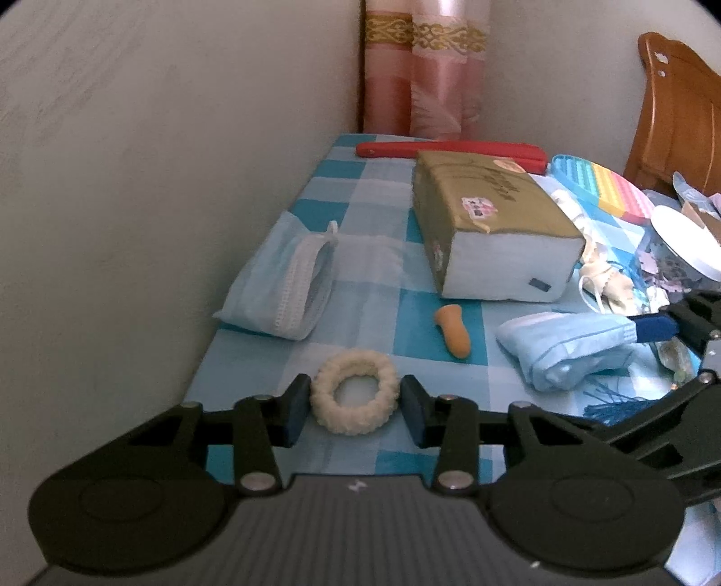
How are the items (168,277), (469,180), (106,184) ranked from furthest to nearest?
1. (469,180)
2. (168,277)
3. (106,184)

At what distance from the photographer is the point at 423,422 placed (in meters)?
0.099

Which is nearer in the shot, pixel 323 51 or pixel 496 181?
pixel 496 181

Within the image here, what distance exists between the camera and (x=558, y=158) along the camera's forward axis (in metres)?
0.436

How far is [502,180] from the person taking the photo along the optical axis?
214 millimetres

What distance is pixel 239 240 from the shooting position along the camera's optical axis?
8.37 inches

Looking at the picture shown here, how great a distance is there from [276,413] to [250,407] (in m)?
0.012

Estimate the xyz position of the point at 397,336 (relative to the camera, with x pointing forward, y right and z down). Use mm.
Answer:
(191, 23, 20)

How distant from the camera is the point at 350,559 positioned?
0.129 feet

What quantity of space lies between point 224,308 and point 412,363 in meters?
0.110

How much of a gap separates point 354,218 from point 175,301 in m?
0.173

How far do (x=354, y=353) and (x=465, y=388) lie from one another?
0.062 meters

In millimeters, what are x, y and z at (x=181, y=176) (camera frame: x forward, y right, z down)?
(138, -85, -60)

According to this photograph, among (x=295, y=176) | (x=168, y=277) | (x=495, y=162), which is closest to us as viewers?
(x=168, y=277)

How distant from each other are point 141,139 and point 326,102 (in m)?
0.320

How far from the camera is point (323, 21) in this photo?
27.7 centimetres

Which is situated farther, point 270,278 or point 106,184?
point 270,278

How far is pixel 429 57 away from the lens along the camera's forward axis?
420 mm

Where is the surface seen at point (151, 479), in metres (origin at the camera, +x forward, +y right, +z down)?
(0.051, -0.042, 0.036)

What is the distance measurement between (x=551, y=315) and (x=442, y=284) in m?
0.069

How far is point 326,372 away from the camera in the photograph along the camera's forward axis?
148 mm

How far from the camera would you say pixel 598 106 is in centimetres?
78.9

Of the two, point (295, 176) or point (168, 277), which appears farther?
point (295, 176)
